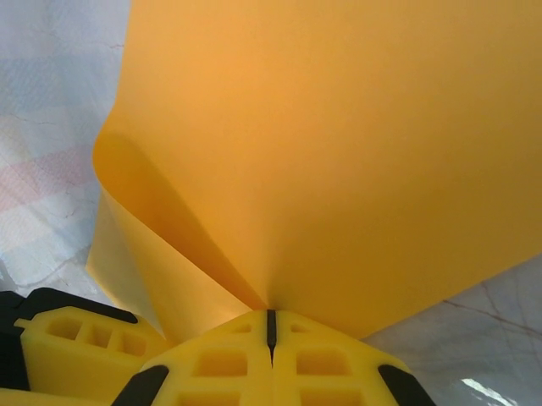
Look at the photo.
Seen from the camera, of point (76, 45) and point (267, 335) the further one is point (76, 45).
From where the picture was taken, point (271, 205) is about 79 mm away.
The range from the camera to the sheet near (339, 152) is 64 mm.
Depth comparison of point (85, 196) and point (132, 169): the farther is point (85, 196).
